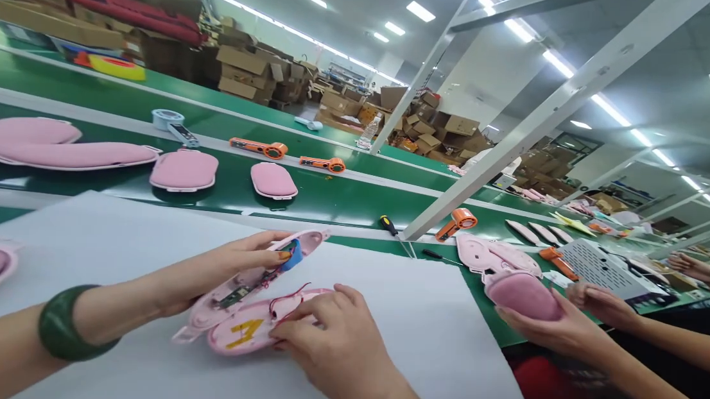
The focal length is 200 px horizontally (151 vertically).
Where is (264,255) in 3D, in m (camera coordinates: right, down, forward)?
(-0.097, 0.082, 0.254)

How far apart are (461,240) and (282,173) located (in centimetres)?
61.7

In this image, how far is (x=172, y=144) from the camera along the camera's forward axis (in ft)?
2.277

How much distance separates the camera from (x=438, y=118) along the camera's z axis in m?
3.473

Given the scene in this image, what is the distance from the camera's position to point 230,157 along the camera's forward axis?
2.199 ft

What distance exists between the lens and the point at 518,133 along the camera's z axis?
0.316 metres

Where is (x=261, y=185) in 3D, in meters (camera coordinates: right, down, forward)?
(-0.226, -0.047, 0.556)

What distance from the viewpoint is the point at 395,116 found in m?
0.954

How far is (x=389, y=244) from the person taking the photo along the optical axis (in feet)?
1.777

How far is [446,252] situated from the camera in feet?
2.060

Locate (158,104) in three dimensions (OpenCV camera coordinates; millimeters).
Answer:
(-678, -447, 829)

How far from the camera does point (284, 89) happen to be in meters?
3.642

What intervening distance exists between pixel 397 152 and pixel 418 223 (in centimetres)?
130.2

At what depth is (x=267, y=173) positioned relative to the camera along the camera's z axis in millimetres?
581

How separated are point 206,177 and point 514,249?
968mm

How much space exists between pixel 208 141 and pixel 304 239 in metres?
0.573
